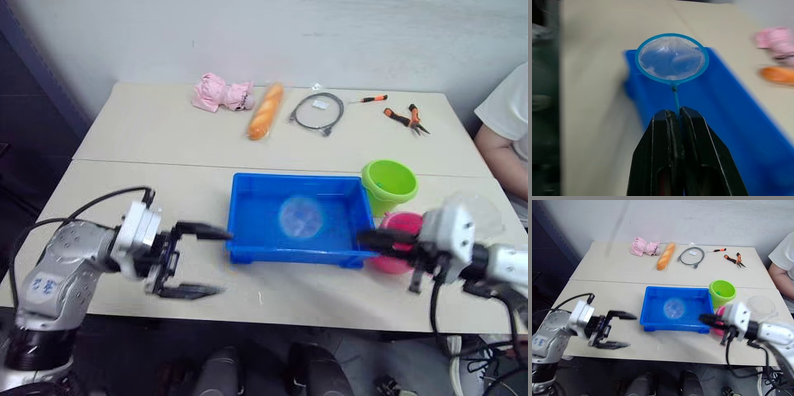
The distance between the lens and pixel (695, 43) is 17.5 cm.
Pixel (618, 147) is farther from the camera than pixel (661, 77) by 8.4 cm.
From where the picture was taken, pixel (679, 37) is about 18.1 cm away.
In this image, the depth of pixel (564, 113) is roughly 25.6 cm.
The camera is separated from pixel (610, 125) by 25.9 cm.
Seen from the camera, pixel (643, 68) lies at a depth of 16.0 cm.
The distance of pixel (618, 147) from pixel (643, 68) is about 14.0 cm.
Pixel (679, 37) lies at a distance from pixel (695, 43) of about 2.0 cm.
